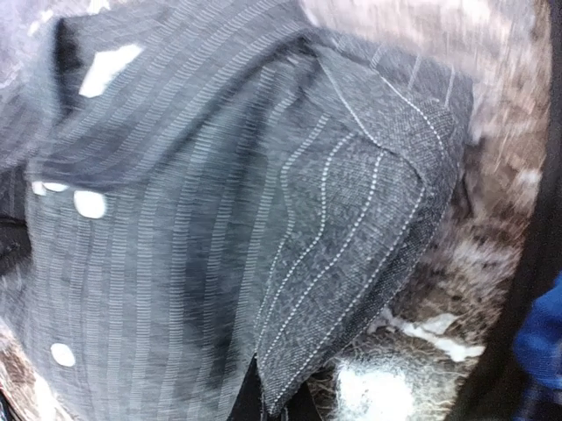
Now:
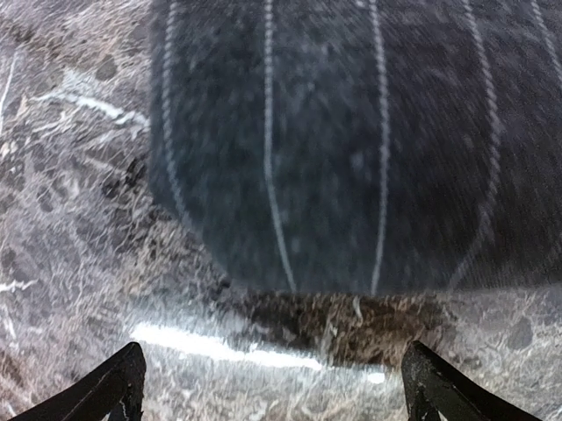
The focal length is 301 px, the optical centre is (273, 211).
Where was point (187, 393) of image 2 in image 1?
out of view
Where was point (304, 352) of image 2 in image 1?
out of view
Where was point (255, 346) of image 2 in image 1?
out of view
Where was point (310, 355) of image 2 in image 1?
out of view
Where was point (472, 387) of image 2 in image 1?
on the gripper
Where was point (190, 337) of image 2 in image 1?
out of view
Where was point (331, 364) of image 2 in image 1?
out of view
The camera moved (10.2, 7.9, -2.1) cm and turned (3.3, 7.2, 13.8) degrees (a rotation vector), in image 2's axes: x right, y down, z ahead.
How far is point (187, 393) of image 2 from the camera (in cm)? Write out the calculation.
Match in image 1: out of view, so can't triangulate
Depth by eye ~ 12.9 cm
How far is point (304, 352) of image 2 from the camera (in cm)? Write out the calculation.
Match in image 1: out of view, so can't triangulate
Depth by eye ~ 11.7 cm
